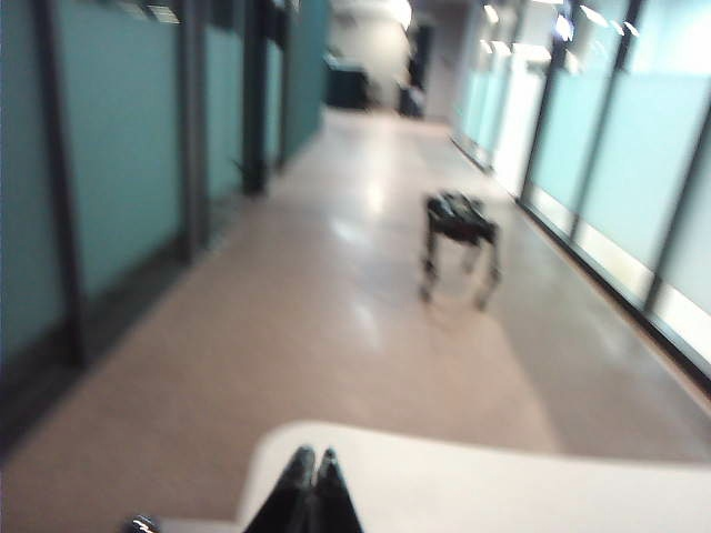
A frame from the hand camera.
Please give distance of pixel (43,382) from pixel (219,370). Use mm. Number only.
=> 545
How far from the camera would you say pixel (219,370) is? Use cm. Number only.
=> 186.6
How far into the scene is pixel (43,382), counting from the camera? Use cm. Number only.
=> 159.7
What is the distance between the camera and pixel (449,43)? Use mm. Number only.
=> 6109
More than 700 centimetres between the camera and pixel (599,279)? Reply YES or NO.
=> NO
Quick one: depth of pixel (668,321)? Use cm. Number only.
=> 231.5
